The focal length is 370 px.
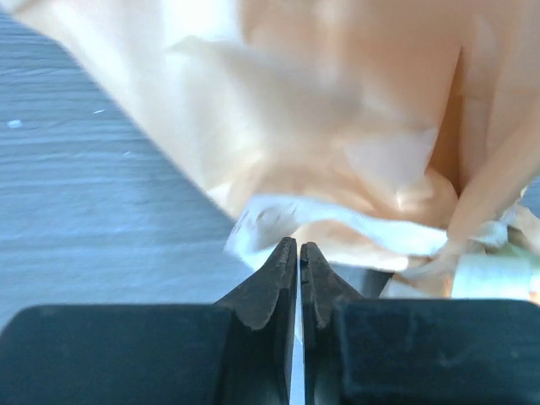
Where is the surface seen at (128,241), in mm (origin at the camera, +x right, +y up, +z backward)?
(-71, -20, -191)

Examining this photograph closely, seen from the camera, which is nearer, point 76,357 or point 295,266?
point 76,357

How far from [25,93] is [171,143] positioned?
7.0 cm

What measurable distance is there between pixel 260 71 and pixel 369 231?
0.083m

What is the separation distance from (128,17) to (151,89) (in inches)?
1.06

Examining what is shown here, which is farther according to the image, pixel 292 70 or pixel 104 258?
pixel 104 258

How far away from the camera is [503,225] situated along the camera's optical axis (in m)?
0.143

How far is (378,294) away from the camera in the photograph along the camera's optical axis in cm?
20.6

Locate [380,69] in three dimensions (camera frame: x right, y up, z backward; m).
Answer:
(0.050, 0.060, -0.161)

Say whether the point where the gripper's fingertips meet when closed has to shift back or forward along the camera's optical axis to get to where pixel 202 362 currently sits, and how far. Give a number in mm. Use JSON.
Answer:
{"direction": "back", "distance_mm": 116}

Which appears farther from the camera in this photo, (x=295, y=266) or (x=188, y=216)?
(x=188, y=216)

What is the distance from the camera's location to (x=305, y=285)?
0.096 metres

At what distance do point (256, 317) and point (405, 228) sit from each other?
0.294ft

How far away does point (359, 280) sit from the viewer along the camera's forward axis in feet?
0.667

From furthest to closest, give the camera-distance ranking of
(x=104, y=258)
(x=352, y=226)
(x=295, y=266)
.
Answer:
1. (x=104, y=258)
2. (x=352, y=226)
3. (x=295, y=266)

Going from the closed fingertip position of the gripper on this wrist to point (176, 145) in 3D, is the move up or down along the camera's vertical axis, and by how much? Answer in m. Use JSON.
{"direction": "up", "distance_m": 0.044}

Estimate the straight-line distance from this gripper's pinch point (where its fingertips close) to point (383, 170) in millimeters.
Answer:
50

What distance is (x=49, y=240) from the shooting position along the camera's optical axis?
0.618 ft

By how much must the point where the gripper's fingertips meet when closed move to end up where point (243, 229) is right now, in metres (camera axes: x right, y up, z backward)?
(-0.022, 0.007, -0.004)

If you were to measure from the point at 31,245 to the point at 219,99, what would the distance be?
120mm

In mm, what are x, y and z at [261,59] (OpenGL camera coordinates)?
(-3, 62, -158)

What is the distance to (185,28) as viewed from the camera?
149mm

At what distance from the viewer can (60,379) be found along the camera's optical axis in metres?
0.032

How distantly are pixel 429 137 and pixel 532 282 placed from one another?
0.071m

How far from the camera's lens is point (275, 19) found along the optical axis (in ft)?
0.512

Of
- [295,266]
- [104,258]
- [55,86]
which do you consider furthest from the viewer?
[104,258]

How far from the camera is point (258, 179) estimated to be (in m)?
0.164
